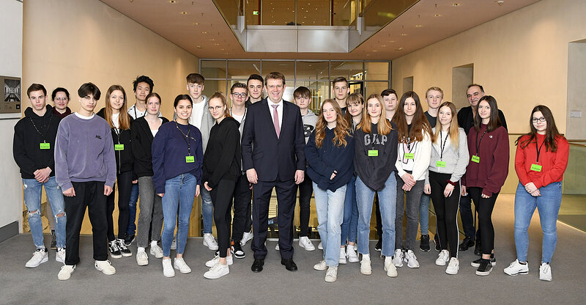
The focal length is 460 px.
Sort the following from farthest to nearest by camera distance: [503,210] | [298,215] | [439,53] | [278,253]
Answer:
[439,53], [503,210], [298,215], [278,253]

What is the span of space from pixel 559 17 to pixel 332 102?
5.92m

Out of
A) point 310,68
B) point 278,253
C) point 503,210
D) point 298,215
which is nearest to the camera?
point 278,253

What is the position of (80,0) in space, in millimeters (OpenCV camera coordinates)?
(-3589, -2563, 7785)

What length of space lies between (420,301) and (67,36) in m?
6.67

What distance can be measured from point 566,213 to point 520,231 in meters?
2.82

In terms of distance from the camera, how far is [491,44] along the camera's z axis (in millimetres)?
10250

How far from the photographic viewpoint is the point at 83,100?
398 cm

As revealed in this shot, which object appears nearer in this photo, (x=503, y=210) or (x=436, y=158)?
(x=436, y=158)

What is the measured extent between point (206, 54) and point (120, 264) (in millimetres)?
14066

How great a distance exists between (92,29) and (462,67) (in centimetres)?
895

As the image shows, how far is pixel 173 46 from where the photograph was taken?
1443cm

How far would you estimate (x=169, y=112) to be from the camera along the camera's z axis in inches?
537

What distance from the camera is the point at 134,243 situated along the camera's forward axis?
502 cm

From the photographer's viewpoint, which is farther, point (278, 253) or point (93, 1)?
point (93, 1)

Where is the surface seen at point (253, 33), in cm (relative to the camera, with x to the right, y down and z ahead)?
(-134, -406, 1573)

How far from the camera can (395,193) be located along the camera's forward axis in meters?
4.22

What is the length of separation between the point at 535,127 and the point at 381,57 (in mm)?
13947

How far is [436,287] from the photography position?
3871 millimetres

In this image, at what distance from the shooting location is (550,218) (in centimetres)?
416

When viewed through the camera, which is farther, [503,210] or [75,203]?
[503,210]

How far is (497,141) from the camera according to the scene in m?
4.26

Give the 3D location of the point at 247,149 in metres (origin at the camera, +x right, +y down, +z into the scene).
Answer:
(-0.42, -0.03, 4.19)
